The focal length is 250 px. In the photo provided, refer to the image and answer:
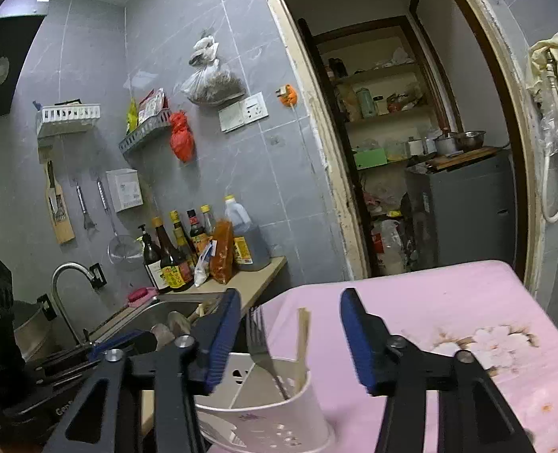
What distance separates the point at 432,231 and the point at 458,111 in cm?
101.3

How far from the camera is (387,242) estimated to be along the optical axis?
1.54 metres

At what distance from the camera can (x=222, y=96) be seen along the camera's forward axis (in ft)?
2.26

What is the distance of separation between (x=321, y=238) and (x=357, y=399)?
0.57 meters

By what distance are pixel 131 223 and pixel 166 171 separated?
25.8 centimetres

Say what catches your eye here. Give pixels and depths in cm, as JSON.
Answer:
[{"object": "holder", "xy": [269, 413], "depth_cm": 15.3}]

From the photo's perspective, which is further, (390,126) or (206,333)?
(390,126)

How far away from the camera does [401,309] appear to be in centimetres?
37.6

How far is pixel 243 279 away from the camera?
743 mm

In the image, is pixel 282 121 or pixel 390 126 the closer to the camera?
pixel 282 121

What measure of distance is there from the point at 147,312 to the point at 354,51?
2276 mm

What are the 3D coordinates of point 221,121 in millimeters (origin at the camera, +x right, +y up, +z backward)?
(-198, 356, -766)

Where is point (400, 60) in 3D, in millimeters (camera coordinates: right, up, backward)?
(943, 1331, -1433)

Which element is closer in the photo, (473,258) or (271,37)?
(271,37)

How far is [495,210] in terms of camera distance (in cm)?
81.8

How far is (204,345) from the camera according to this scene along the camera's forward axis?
7.9 cm

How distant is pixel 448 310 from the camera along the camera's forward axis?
0.32 m

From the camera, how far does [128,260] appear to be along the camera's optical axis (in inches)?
31.80
